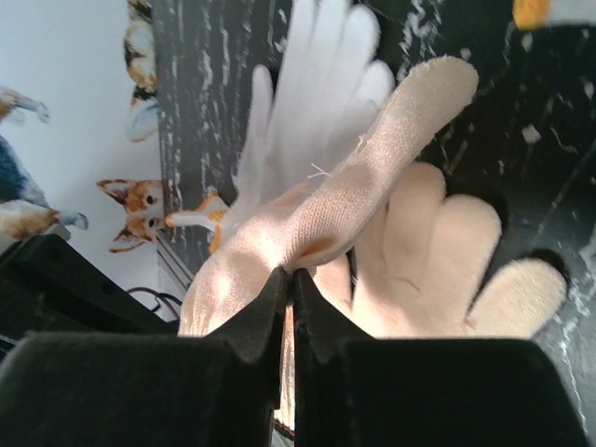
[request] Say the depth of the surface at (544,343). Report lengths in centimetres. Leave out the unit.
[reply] 15.5
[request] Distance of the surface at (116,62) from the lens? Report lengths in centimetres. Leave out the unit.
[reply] 61.7
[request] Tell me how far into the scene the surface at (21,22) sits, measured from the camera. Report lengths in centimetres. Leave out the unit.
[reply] 53.3
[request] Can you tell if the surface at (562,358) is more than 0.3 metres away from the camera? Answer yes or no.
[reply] no
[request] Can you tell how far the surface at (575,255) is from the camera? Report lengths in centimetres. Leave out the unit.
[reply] 14.1
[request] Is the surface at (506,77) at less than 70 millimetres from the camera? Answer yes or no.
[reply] no
